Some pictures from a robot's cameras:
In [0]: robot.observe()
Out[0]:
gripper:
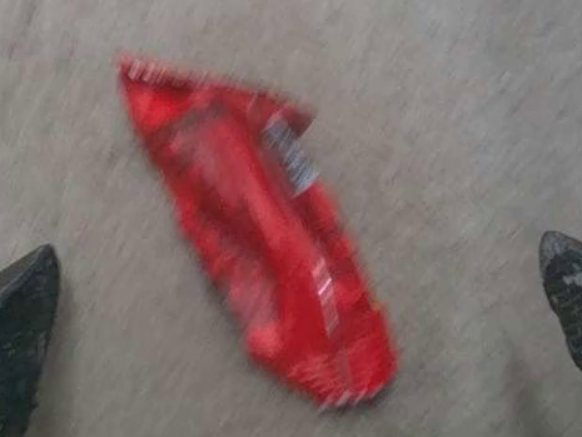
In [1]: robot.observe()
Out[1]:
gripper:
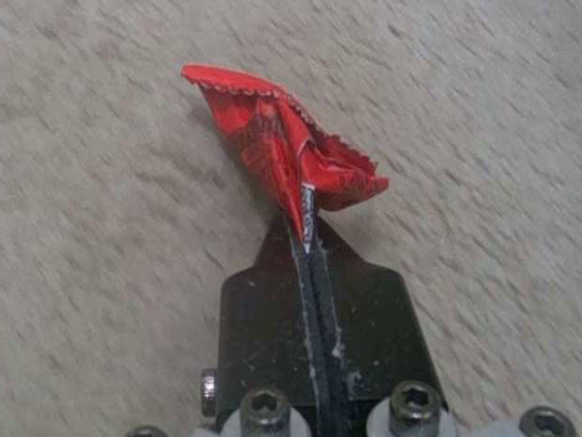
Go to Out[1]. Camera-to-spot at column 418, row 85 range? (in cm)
16.5 centimetres.
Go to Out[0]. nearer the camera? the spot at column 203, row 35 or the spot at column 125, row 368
The spot at column 125, row 368.
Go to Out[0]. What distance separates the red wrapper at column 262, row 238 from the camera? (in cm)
13.2 centimetres.
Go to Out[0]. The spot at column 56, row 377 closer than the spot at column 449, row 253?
Yep.
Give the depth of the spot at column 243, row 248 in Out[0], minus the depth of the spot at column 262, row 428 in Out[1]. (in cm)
4.7 centimetres.
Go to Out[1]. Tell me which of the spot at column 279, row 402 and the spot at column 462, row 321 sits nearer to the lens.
The spot at column 279, row 402.
